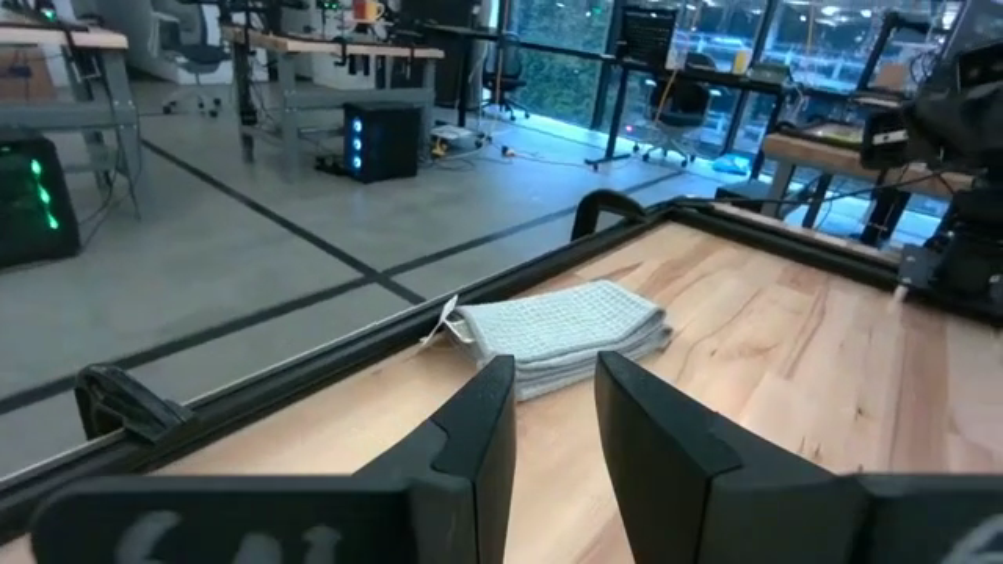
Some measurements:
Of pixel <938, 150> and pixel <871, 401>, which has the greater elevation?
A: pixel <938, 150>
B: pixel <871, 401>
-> A
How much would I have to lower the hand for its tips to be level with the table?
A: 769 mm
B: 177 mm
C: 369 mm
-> B
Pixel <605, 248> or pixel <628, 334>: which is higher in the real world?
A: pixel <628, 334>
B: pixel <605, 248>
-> A
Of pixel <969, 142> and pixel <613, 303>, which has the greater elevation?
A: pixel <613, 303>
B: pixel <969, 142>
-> B
